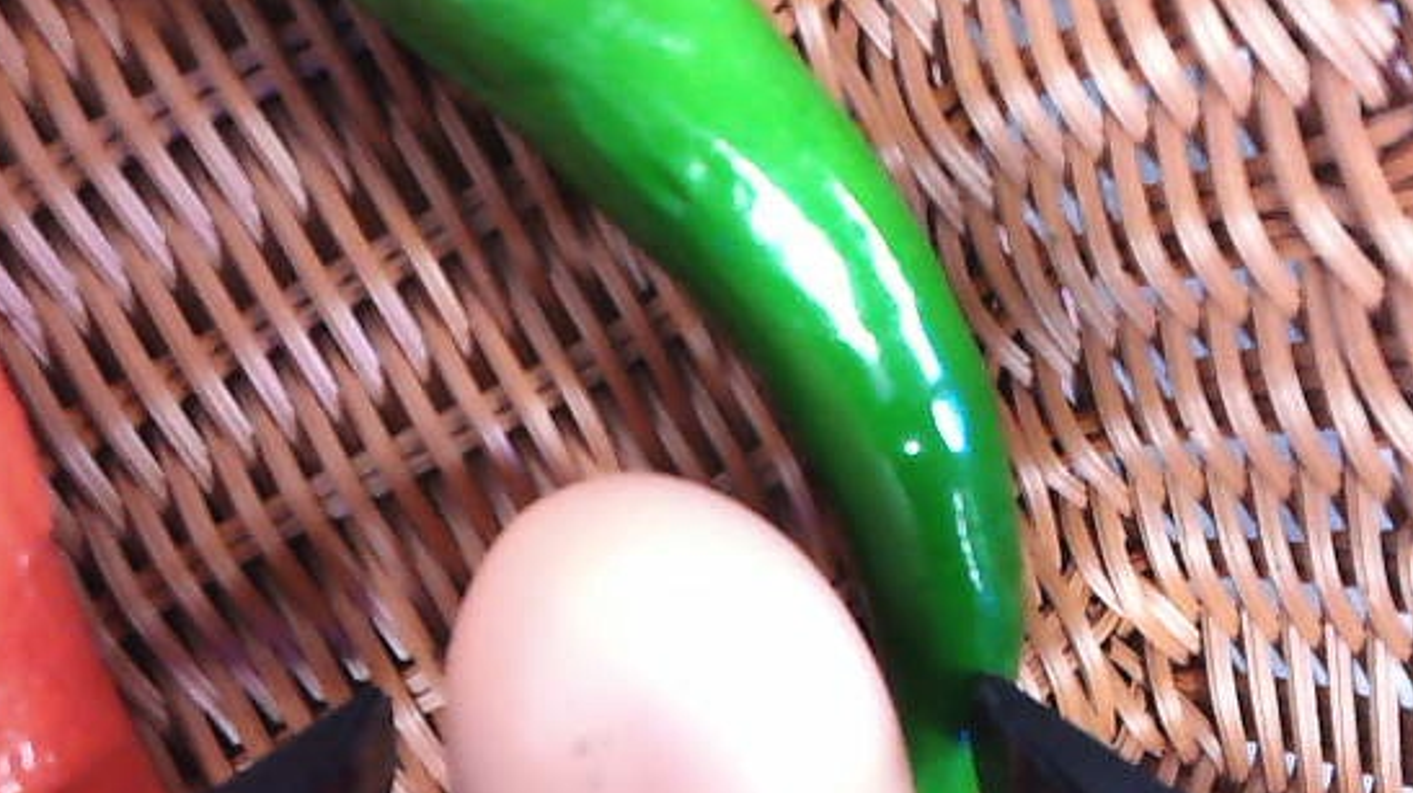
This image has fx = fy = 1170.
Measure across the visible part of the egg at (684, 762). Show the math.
Physical size ≈ 4.4 cm
Opposite edges: (448, 762), (907, 762)
Size in the image = 907 - 448 = 459 px
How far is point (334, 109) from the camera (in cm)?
12.8
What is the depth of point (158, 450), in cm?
12.8
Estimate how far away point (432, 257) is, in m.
0.130
